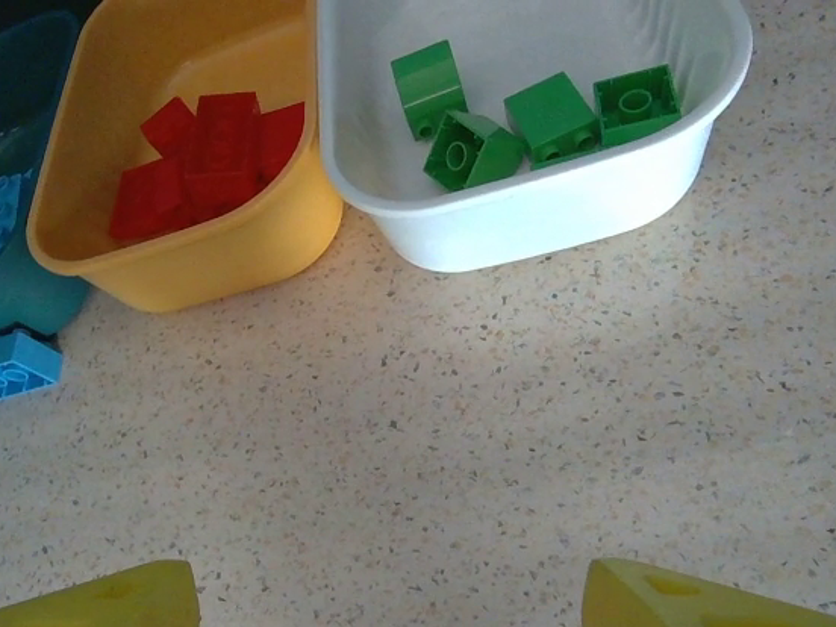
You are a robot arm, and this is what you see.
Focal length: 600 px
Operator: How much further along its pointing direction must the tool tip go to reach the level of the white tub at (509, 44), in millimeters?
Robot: 307 mm.
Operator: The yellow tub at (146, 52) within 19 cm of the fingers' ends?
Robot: No.
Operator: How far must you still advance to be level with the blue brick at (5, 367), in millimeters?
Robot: 226 mm.
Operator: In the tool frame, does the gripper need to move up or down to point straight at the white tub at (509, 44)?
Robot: Up.
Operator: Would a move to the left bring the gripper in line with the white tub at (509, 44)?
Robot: No.
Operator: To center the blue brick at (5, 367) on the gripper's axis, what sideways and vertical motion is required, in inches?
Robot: 8.3 in to the left and 2.8 in down.
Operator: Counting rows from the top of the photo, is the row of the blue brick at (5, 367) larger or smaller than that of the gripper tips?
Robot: Smaller.
